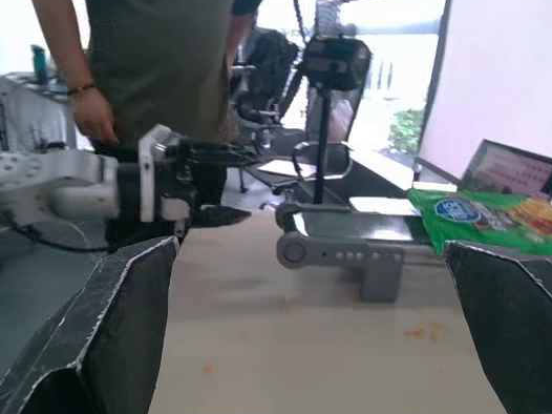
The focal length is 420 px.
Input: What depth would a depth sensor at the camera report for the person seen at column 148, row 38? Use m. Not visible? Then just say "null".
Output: 0.907 metres.
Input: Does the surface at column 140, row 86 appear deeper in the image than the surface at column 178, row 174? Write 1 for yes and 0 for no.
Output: 1
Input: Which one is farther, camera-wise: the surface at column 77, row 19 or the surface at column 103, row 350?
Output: The surface at column 77, row 19.
